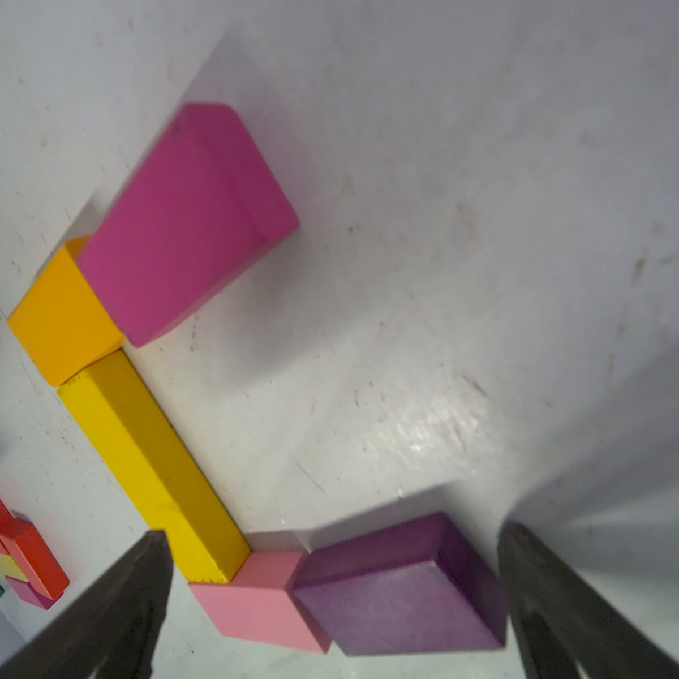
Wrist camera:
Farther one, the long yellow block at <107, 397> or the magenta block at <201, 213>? the long yellow block
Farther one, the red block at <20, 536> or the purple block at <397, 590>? the red block
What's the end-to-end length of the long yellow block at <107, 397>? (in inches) 3.5in
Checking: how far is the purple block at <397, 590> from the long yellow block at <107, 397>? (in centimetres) 10.8cm
